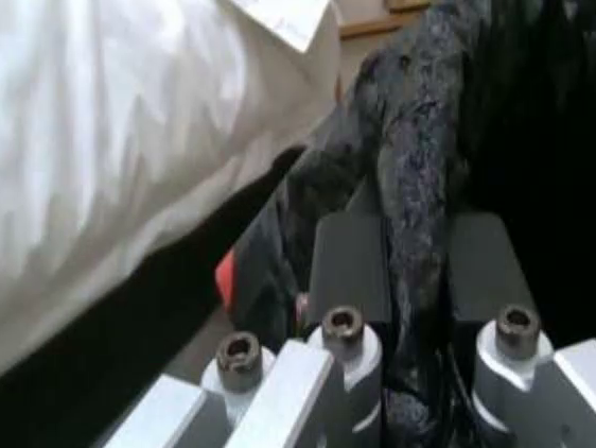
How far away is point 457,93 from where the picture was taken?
5.36 inches

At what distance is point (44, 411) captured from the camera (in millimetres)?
461

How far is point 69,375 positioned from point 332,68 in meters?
0.478

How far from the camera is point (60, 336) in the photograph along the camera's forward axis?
46.9cm

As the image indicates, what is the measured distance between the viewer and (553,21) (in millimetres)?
157

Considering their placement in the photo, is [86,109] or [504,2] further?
[86,109]

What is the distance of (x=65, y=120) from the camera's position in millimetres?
425

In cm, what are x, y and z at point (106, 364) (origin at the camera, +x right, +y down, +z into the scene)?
(-18.2, 10.1, 52.5)

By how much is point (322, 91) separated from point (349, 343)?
72.8 centimetres

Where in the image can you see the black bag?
[416, 237]

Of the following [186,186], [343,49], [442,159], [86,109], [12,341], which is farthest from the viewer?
[343,49]

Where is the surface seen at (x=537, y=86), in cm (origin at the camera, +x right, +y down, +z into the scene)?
(8.0, -3.4, 16.4)

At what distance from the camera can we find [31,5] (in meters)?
0.432

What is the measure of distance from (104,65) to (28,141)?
0.103 metres

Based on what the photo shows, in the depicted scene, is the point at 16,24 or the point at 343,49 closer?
the point at 16,24

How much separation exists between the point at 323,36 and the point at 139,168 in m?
0.338

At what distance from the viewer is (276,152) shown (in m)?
0.749

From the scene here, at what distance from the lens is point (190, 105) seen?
1.829 ft
